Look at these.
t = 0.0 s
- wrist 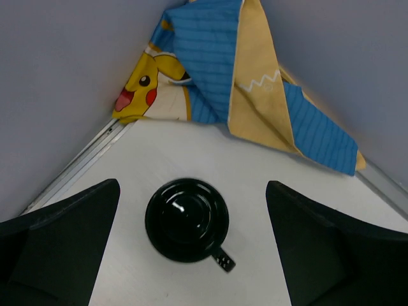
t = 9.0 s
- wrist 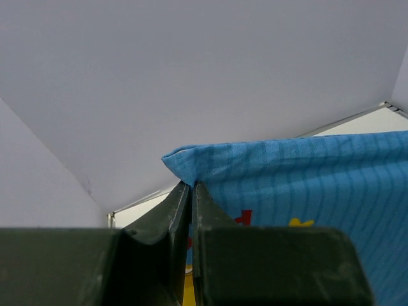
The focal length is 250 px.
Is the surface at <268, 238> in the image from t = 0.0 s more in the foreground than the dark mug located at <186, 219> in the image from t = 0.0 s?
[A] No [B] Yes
[A] No
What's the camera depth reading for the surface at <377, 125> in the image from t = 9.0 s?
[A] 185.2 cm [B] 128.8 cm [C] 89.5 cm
[C] 89.5 cm
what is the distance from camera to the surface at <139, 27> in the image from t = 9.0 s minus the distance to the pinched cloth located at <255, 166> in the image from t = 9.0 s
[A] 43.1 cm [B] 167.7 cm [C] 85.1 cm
[A] 43.1 cm
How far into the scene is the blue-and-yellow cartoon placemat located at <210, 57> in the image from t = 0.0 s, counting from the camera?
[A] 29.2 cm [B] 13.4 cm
[A] 29.2 cm
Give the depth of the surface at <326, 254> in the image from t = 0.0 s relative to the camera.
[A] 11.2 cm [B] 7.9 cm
[B] 7.9 cm
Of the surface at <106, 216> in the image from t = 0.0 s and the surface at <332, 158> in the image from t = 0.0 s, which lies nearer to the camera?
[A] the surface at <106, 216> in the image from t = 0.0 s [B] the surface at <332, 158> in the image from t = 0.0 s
[A] the surface at <106, 216> in the image from t = 0.0 s
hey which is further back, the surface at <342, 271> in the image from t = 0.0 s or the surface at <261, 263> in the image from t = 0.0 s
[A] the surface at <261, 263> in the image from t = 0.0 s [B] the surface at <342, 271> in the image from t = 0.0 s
[A] the surface at <261, 263> in the image from t = 0.0 s
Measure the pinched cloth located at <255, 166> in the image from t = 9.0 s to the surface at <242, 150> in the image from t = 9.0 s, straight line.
1.2 cm.
